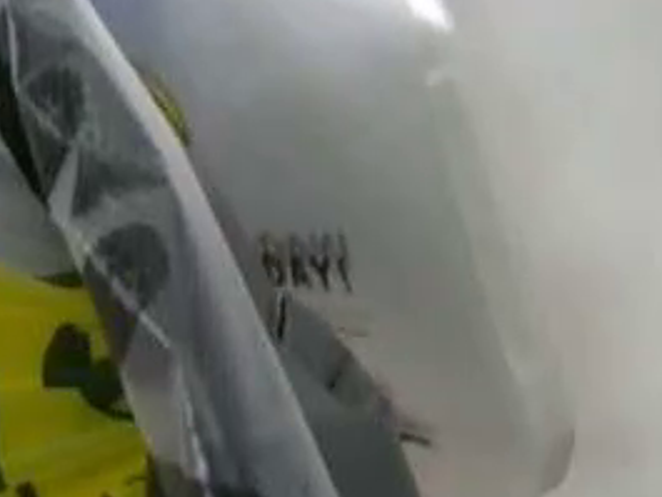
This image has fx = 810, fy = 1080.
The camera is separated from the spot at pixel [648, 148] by 16in.
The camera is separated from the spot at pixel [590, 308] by 17in.
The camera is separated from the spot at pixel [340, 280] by 12in.
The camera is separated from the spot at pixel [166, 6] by 12in.
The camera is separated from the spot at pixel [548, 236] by 16in.
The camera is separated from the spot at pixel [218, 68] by 12in.
